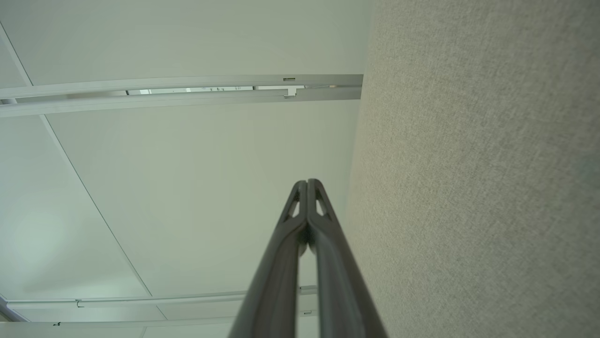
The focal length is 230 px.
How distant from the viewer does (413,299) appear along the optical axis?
0.811ft

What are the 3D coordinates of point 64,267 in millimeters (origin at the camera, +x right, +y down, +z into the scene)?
(-1008, 425, 931)

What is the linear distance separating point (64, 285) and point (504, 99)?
159.6cm

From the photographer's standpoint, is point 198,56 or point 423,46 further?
point 198,56

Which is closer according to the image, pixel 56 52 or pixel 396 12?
pixel 396 12

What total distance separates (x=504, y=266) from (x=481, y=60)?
129 millimetres

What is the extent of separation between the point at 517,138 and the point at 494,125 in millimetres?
17

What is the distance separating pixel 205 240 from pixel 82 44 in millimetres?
718

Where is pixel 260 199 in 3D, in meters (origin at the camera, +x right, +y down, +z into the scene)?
(-0.145, 0.115, 0.841)

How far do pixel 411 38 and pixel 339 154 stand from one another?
22.79 inches

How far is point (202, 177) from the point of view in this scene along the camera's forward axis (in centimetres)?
77.5

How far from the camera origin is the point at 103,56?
1.958 feet

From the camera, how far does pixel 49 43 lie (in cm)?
56.4

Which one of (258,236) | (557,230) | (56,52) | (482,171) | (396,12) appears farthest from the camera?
(258,236)

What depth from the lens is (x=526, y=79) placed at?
0.381ft

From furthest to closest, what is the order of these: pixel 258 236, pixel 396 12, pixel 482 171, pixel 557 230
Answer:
pixel 258 236 > pixel 396 12 > pixel 482 171 > pixel 557 230

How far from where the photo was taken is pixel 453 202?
0.177 meters

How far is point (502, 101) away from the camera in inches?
5.16

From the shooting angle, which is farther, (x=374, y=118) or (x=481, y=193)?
(x=374, y=118)

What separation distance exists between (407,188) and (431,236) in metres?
0.053

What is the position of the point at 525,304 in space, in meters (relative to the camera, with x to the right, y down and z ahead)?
(0.129, 0.079, 0.127)

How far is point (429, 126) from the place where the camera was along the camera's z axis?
0.199 meters

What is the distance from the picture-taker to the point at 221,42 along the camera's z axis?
606 millimetres
